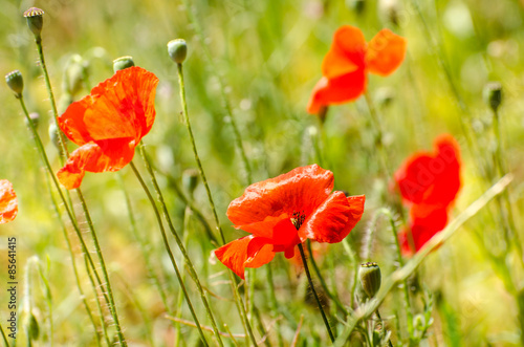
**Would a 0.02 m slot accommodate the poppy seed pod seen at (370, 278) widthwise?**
Yes

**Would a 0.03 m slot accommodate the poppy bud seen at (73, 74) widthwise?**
Yes

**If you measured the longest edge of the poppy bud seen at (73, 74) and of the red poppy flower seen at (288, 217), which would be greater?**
red poppy flower

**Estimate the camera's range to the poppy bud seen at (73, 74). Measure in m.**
0.523

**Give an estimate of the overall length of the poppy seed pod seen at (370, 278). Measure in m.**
0.016

